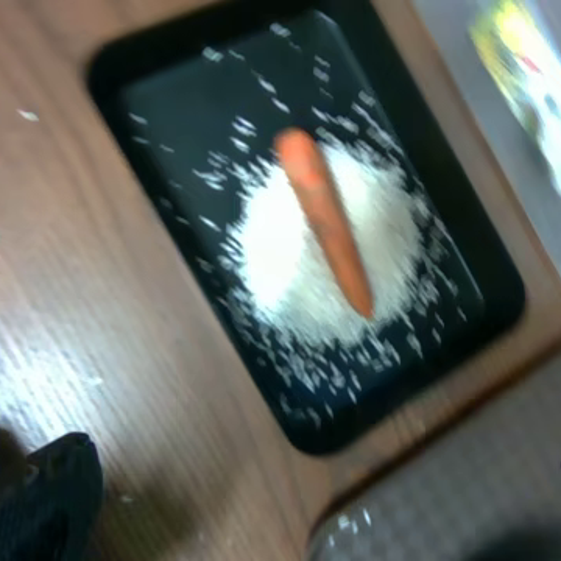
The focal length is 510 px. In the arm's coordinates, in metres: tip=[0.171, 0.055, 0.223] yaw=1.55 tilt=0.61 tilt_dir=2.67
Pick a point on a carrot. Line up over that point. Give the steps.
Carrot: pixel (303, 161)
Where the gripper would land: (218, 366)
Gap right in the picture ≈ 0.046 m
Gap up in the picture ≈ 0.128 m
Picture right, in the arm's axes = (cos(yaw), sin(yaw)) = (cos(1.55), sin(1.55)) = (0.021, 1.000)
Picture up, in the arm's axes = (-sin(yaw), cos(yaw)) = (-1.000, 0.021)
Move = gap right × picture right + gap up × picture up = 0.046 × (0.021, 1.000) + 0.128 × (-1.000, 0.021) = (-0.127, 0.049) m
Target = tip + move = (0.171, 0.055) + (-0.127, 0.049) = (0.044, 0.104) m
Length of the move = √((-0.127)² + 0.049²) = 0.136 m
Lined up already (within 0.02 m)? 0.136 ≥ 0.02, so no
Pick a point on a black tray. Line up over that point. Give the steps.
Black tray: pixel (172, 88)
Where the gripper would land: (218, 366)
Gap right in the picture ≈ -0.034 m
Gap up in the picture ≈ 0.177 m
Picture right, in the arm's axes = (cos(yaw), sin(yaw)) = (cos(1.55), sin(1.55)) = (0.021, 1.000)
Picture up, in the arm's axes = (-sin(yaw), cos(yaw)) = (-1.000, 0.021)
Move = gap right × picture right + gap up × picture up = -0.034 × (0.021, 1.000) + 0.177 × (-1.000, 0.021) = (-0.178, -0.030) m
Target = tip + move = (0.171, 0.055) + (-0.178, -0.030) = (-0.007, 0.025) m
Length of the move = √((-0.178)² + (-0.030)²) = 0.181 m
Lined up already (within 0.02 m)? 0.181 ≥ 0.02, so no
